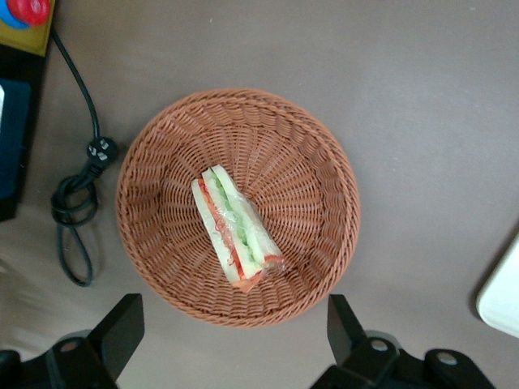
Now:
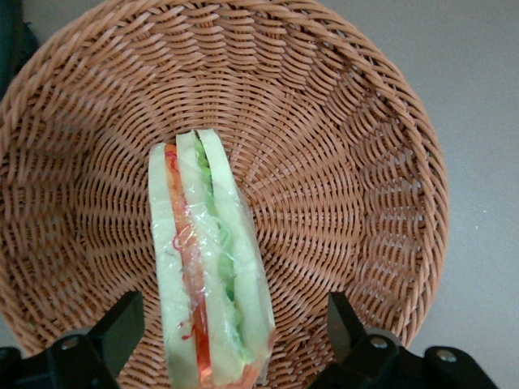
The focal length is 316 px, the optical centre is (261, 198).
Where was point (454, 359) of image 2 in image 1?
on the gripper
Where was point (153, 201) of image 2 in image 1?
[201, 211]
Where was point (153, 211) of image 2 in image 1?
[202, 215]
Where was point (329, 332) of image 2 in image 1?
on the gripper
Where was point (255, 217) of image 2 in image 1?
[257, 203]
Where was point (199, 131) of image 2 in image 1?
[212, 168]
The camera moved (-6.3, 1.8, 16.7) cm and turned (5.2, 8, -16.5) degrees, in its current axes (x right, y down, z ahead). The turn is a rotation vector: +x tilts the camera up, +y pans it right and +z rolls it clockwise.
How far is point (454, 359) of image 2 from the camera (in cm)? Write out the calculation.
Match in image 1: it moves with the camera, so can't triangulate
Estimated depth ≈ 9.5 cm
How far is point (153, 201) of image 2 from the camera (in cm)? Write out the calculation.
Match in image 1: (201, 211)
Lens distortion: small
Without the rotation = (201, 211) rotated by (-5.2, -8, 16.5) degrees = (148, 216)
Parallax in y = 216 - 201 = 15 px
Pixels from centre = 216 - 198 = 18 px
Depth = (focal length * move down - pixels from centre * move ahead) / parallax = (316 * 1.8 - 18 * 16.7) / 15 = (568.8 - 300.6) / 15 = 268.2 / 15 = 17.9 cm
